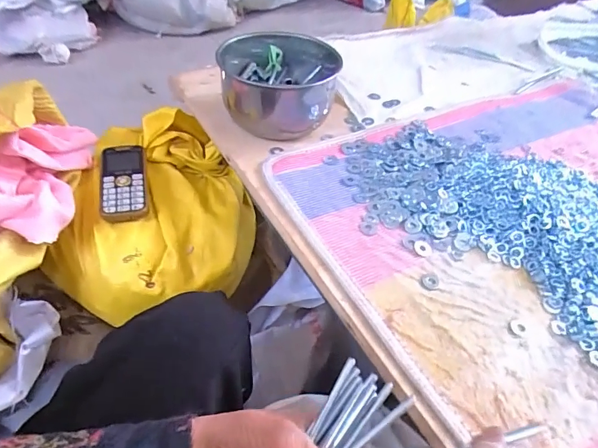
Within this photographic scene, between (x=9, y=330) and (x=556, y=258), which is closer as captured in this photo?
(x=556, y=258)

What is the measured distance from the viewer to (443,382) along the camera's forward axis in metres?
0.357

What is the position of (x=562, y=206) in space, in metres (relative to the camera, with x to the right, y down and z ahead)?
(0.298, -0.019, 0.482)

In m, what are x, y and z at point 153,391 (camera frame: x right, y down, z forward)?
(-0.137, 0.157, 0.400)

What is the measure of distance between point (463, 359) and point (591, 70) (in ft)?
2.630

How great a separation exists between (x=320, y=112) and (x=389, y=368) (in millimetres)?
399

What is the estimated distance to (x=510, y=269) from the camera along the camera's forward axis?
1.515ft

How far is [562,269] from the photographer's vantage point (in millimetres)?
446

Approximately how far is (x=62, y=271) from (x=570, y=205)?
0.616 meters

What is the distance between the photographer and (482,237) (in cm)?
48.1

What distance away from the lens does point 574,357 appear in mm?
390

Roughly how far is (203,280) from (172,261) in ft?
0.150

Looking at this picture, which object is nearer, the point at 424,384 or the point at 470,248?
the point at 424,384

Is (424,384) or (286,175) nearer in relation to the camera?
(424,384)

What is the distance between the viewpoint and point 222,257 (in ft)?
1.798

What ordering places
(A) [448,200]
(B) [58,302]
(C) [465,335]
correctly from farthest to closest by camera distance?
(B) [58,302]
(A) [448,200]
(C) [465,335]

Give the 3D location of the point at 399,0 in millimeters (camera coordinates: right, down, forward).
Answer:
(354, -788, 1504)

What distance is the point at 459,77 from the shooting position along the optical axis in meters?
0.794

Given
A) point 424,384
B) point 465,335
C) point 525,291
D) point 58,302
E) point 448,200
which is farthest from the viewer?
point 58,302

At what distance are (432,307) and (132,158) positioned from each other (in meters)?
0.417

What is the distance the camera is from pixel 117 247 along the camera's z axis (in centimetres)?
51.4

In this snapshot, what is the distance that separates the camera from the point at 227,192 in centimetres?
62.0

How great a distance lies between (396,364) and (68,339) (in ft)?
1.430
